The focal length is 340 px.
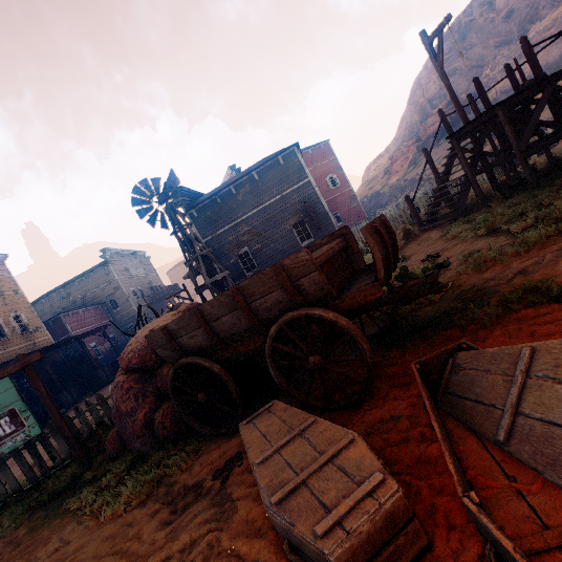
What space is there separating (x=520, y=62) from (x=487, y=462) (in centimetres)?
5878

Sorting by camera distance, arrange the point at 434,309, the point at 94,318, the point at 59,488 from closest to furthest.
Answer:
the point at 434,309, the point at 59,488, the point at 94,318

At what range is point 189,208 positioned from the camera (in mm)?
21823

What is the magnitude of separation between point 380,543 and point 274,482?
79cm

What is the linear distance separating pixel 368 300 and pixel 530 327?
1.46 metres

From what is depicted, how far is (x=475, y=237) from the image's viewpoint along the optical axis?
7471mm

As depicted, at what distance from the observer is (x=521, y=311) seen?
340 cm

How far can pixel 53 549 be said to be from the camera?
3.65 m

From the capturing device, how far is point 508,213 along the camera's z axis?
767 cm

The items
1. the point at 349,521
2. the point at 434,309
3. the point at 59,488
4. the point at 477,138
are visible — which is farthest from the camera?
the point at 477,138

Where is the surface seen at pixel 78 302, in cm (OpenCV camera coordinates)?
(-2426, 259, 3979)

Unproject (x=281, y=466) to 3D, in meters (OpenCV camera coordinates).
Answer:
(0.00, 1.29, 2.30)

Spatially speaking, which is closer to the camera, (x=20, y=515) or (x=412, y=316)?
(x=412, y=316)

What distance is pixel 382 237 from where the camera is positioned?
11.2 ft

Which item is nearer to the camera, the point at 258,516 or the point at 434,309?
the point at 258,516

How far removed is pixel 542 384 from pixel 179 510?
3.24 meters

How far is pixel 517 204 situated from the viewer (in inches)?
321

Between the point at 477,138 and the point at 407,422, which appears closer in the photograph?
the point at 407,422

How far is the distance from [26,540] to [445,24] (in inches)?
553

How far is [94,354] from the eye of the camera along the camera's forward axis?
108 ft

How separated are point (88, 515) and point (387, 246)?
479cm

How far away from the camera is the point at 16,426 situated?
5.59 metres

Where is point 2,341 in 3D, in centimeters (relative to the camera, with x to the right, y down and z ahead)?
(-1818, 395, 2161)
